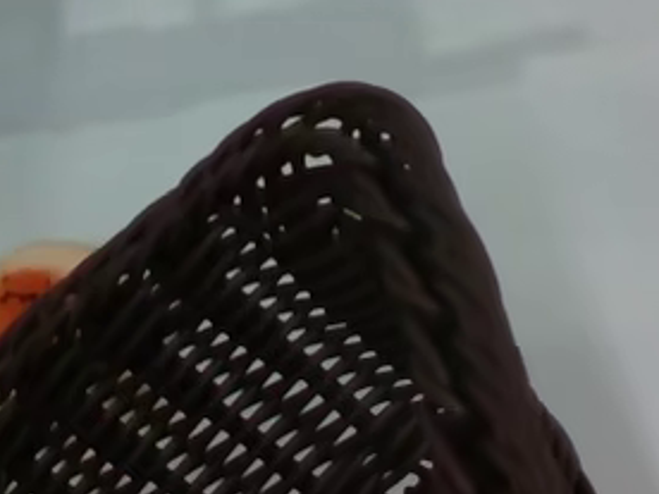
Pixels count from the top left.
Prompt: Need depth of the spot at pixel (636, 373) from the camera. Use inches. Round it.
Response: 18 inches

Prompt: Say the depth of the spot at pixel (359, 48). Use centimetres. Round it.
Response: 56 centimetres

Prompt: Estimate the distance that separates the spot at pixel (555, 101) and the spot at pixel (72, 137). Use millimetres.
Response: 179 millimetres

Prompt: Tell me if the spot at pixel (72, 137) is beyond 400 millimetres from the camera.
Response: yep

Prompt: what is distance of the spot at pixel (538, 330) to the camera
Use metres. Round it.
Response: 0.46 metres

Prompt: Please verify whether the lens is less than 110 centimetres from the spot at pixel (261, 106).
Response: yep

